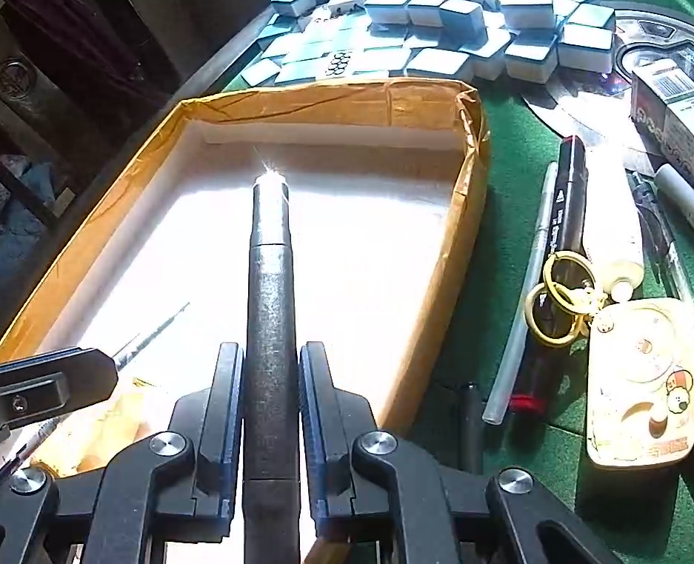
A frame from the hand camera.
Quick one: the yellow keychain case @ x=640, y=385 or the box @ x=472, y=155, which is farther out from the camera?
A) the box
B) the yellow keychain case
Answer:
A)
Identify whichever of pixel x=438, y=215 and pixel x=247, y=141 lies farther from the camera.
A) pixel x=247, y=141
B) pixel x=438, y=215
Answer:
A)
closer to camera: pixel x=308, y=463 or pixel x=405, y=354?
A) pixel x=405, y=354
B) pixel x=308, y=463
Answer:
B)
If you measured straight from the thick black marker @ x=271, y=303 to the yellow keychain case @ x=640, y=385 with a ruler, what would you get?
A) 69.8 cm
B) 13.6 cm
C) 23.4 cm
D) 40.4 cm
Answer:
B)
